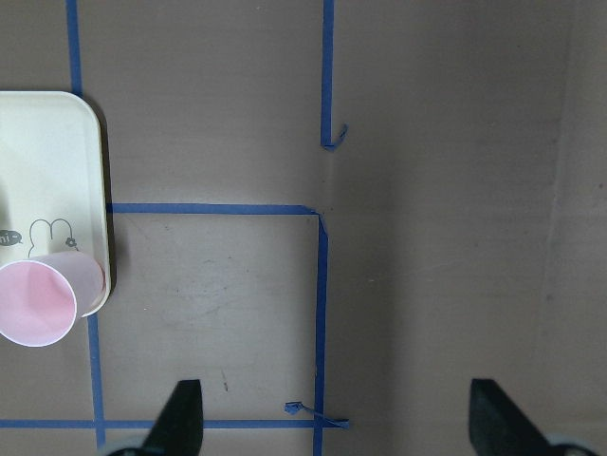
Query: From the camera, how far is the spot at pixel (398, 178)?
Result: 17.5 in
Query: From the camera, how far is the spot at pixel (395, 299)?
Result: 18.4 in
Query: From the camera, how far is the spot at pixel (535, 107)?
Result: 17.2 in
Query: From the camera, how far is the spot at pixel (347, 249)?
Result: 18.0 in
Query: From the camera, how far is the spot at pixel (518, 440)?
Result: 4.4 in
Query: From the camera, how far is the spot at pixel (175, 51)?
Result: 16.4 in
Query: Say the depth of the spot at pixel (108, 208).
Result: 17.4 in
